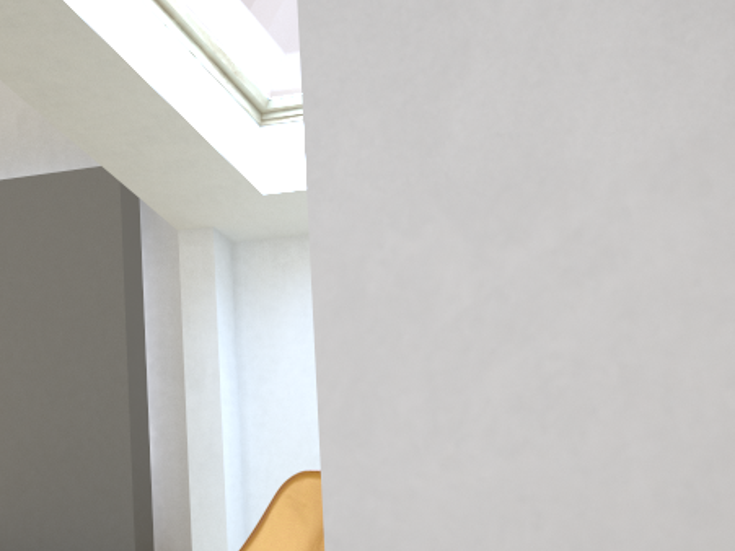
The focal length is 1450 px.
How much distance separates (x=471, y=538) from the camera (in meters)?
0.71

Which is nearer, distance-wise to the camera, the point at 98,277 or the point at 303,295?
the point at 303,295

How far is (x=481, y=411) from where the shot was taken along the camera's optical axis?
0.71 m

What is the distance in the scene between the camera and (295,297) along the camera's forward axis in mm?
7085

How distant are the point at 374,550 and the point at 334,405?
76 mm

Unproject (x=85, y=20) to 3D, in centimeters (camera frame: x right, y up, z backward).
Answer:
(-107, 97, -559)

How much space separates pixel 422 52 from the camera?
734 mm

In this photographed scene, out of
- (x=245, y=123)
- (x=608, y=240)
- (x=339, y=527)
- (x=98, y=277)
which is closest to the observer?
(x=608, y=240)

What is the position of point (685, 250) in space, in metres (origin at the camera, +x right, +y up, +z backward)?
(0.15, 0.01, -0.67)

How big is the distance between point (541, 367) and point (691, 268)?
87mm

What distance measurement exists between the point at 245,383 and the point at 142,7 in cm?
205

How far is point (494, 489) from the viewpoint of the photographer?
703 millimetres

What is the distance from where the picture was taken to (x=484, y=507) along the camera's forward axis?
2.31ft

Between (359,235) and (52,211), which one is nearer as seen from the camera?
(359,235)

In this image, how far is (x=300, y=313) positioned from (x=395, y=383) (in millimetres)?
6346

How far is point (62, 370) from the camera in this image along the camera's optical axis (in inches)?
327

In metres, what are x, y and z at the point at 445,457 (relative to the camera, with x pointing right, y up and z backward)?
(0.04, -0.09, -0.72)

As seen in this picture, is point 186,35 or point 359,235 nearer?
point 359,235

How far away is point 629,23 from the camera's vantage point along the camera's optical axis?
69 cm

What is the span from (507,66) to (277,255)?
254 inches

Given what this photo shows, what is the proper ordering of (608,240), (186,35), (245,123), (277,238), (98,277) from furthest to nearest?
(98,277), (277,238), (245,123), (186,35), (608,240)

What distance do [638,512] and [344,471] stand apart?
154mm

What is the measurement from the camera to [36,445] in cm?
834
